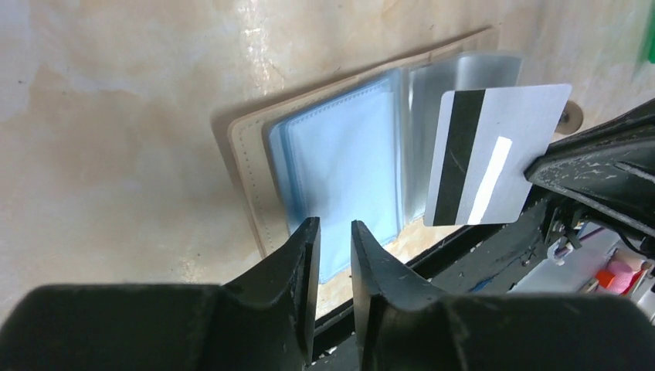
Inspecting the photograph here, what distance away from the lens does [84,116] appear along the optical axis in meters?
0.096

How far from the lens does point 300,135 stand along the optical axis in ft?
0.430

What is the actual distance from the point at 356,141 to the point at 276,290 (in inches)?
3.46

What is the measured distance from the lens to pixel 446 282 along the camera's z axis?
28.6 centimetres

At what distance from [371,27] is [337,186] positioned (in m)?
0.069

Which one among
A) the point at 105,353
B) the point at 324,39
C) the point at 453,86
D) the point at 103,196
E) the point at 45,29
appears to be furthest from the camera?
the point at 453,86

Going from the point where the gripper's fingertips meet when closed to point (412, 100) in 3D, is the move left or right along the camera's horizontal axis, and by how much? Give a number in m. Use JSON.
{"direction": "right", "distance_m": 0.039}

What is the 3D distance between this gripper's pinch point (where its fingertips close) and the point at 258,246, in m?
0.035

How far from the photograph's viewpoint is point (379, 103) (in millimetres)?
147

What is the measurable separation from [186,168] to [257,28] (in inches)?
2.17

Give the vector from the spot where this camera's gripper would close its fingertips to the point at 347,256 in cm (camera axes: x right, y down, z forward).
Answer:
(0.8, 1.9, 2.9)

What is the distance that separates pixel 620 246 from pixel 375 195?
779 millimetres

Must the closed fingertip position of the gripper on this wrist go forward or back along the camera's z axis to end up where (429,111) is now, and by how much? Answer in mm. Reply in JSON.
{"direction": "forward", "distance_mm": 23}

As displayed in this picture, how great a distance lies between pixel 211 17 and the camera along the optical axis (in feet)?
0.341

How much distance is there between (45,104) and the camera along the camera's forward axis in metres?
0.090

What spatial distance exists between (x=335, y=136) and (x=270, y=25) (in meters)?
0.049

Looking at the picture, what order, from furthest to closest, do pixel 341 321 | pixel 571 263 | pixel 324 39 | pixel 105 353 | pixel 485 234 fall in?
pixel 571 263
pixel 485 234
pixel 341 321
pixel 324 39
pixel 105 353

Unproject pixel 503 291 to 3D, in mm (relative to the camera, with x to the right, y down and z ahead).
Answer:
(189, 118, 367)

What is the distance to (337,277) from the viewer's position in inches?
7.72

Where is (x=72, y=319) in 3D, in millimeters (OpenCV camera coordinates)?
(-25, 13, 31)

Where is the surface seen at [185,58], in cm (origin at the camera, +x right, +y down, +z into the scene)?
(-4.6, -4.0, 10.5)

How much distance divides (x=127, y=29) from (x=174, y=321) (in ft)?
0.303

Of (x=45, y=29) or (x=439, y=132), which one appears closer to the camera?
(x=45, y=29)

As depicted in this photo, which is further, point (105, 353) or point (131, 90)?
point (131, 90)

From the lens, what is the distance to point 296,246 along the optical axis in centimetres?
11.0

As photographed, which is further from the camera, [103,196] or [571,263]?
[571,263]

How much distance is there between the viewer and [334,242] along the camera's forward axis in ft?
0.550
